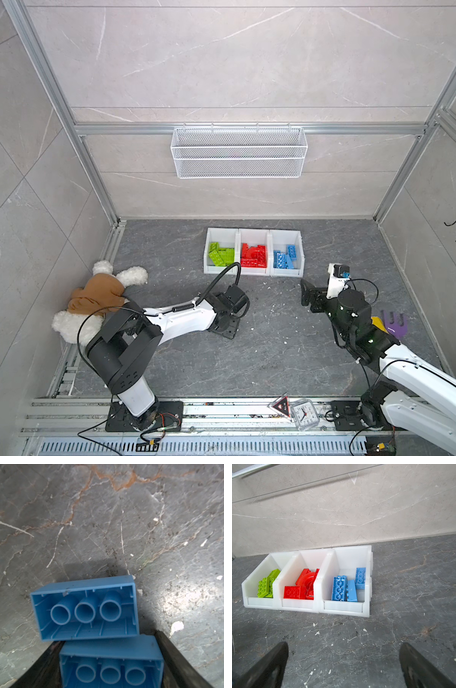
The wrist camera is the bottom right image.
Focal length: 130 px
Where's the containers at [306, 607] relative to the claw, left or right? Left, no doubt.
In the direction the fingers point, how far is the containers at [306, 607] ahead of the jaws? 7.2 inches along the approach axis.
